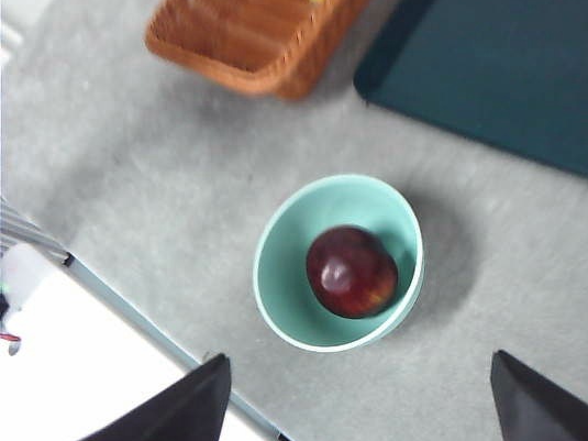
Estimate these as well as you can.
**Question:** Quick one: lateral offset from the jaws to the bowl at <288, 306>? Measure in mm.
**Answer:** Left: 52 millimeters.

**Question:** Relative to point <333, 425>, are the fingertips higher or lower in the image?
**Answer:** Higher.

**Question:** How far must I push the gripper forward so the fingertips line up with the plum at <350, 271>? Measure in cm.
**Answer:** Approx. 18.1 centimeters.

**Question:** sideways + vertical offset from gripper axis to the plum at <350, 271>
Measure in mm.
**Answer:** Left: 7 millimeters / down: 53 millimeters.

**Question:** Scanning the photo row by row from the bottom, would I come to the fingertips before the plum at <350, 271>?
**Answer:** Yes.

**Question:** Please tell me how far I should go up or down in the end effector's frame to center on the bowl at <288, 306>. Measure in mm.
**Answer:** Down: 93 millimeters.

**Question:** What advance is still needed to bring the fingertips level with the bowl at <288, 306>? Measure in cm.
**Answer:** Approx. 20.9 centimeters.

